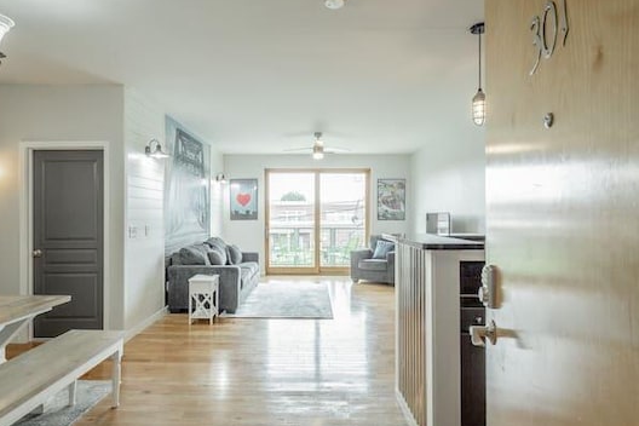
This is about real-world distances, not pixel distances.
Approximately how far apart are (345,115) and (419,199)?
354cm

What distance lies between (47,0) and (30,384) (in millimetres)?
2305

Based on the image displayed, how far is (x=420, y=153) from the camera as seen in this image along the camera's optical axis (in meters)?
8.45

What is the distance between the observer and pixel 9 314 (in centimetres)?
242

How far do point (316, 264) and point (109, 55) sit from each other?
6568 millimetres

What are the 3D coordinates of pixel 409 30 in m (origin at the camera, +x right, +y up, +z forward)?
(0.67, 1.36, 3.11)

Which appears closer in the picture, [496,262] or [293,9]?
[496,262]

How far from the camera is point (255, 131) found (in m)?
6.63

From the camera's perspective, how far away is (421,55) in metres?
3.58

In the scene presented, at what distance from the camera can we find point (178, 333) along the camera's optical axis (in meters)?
4.46

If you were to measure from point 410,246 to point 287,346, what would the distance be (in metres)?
2.19

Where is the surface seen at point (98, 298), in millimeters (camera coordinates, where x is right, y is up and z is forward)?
(-2320, -896, 4190)

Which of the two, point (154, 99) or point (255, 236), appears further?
point (255, 236)

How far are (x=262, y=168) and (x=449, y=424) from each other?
7.64 meters

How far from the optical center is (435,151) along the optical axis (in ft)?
24.2

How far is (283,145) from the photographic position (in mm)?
7888

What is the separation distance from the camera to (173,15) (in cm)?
277

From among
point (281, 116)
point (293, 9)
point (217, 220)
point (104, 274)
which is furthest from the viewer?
point (217, 220)

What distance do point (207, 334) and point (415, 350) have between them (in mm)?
2773

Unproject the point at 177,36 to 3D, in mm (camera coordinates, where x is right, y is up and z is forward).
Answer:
(-1092, 1347, 3102)

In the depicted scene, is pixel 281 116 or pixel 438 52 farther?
pixel 281 116

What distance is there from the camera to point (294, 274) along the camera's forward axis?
9176 mm

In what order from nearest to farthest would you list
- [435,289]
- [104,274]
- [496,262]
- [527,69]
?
[527,69] < [496,262] < [435,289] < [104,274]
